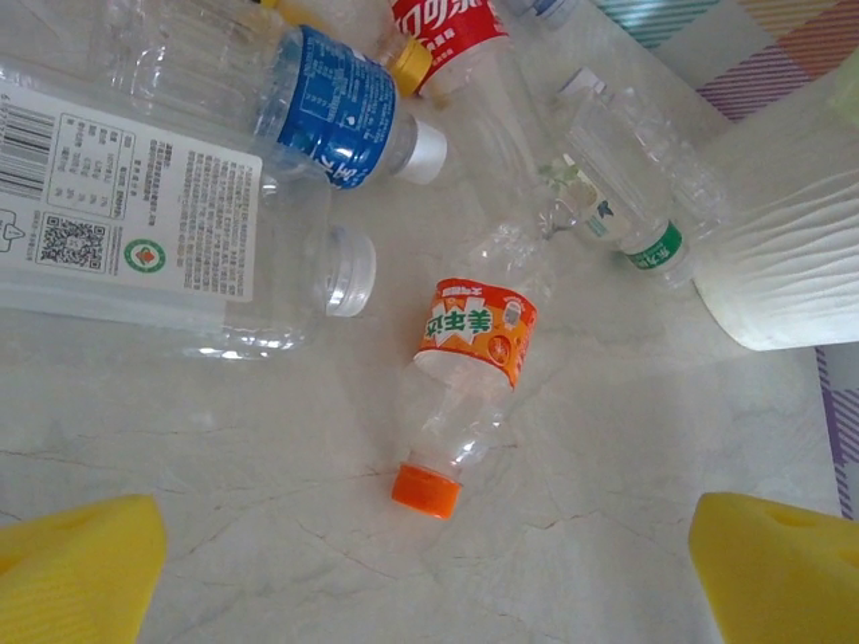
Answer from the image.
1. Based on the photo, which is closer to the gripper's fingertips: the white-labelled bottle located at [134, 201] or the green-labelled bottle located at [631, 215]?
The white-labelled bottle
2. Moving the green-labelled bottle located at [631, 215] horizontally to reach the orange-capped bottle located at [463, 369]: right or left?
Left
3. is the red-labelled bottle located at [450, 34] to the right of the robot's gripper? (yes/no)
Yes
